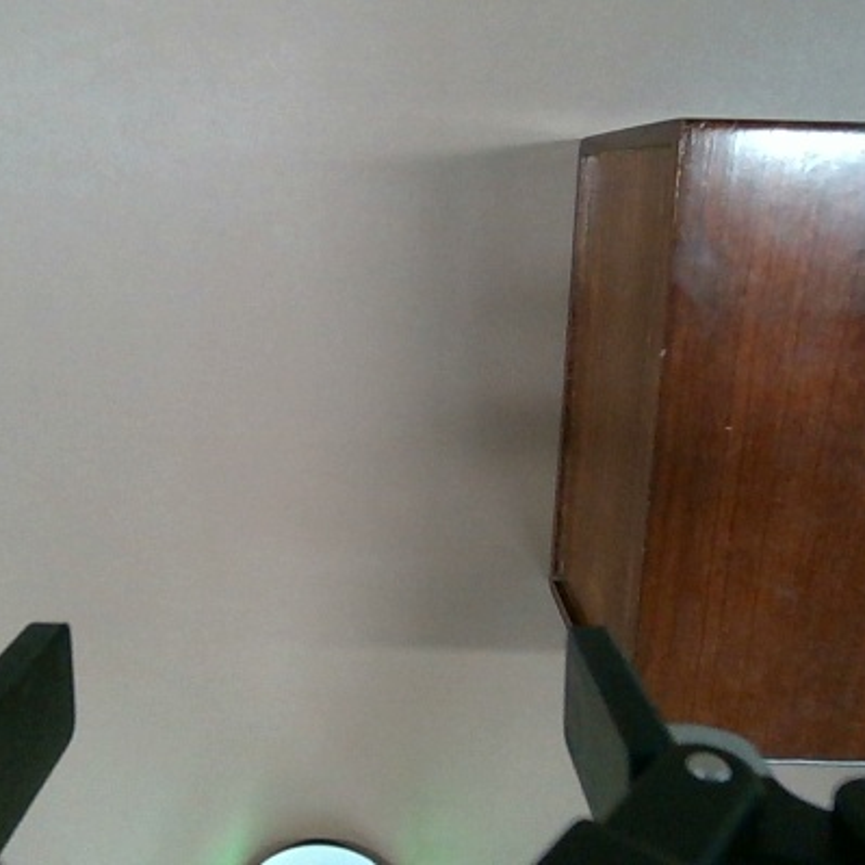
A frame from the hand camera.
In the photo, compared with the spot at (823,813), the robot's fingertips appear higher.
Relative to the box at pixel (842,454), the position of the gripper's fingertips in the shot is lower.
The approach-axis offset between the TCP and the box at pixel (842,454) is 26 cm.
